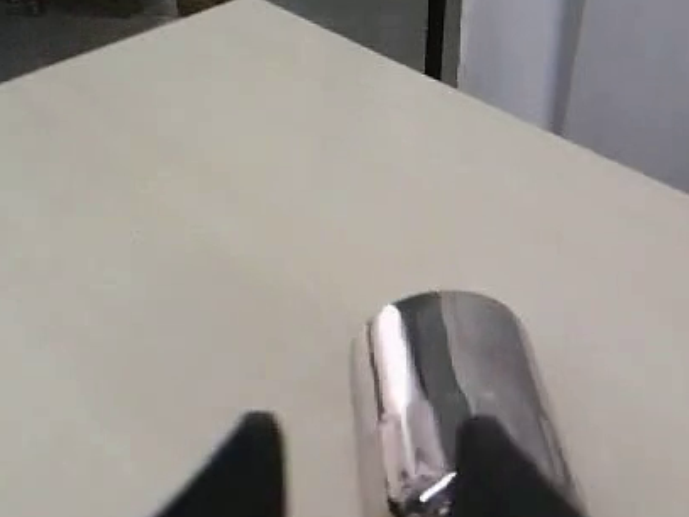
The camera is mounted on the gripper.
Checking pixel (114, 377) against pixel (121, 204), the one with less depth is pixel (114, 377).
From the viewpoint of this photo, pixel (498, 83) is 95.7 cm away.
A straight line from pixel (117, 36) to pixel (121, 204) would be 195.0 cm long.
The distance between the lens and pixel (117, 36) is 223.6 cm.
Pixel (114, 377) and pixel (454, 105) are 26.4 cm apart.
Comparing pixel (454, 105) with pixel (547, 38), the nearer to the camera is pixel (454, 105).
